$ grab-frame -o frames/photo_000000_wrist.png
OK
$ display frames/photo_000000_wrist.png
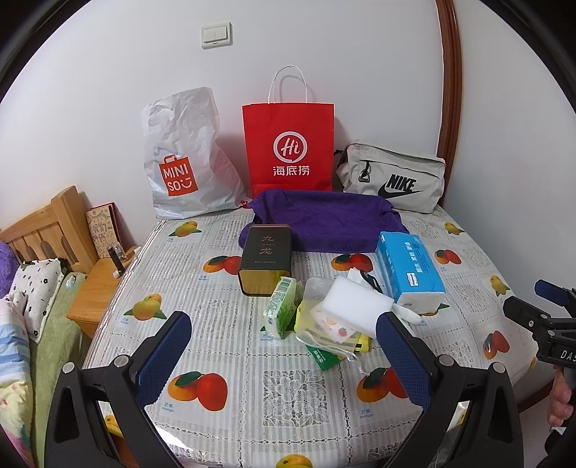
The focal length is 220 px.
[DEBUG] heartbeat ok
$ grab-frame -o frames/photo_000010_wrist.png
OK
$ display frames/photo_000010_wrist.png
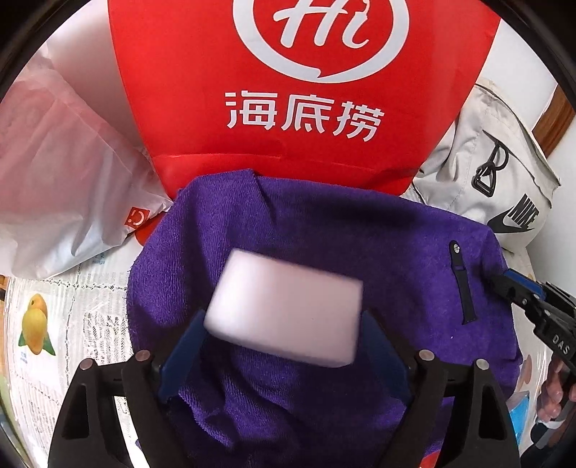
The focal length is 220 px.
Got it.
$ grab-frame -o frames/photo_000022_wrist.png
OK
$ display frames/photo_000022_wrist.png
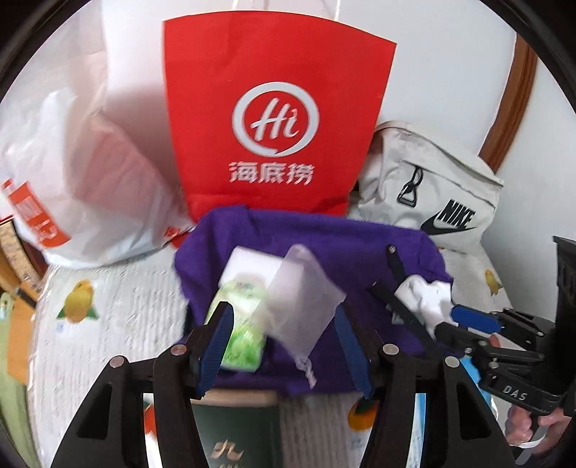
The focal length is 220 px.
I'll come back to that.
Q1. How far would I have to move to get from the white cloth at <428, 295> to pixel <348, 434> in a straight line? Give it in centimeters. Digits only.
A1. 17.9

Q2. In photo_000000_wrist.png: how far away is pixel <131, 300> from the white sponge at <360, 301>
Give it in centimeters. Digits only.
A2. 39.2

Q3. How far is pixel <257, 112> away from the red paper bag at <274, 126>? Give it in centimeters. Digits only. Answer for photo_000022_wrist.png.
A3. 2.4

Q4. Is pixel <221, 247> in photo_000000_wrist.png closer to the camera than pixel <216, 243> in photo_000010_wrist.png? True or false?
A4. false

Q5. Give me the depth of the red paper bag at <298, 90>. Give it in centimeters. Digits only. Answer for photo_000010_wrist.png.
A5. 9.8

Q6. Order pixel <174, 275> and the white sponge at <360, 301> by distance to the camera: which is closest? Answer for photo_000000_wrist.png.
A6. white sponge at <360, 301>

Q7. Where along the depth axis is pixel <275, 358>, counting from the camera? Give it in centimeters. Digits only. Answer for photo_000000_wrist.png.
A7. 27.2

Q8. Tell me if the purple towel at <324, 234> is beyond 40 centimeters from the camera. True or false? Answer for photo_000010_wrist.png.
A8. false

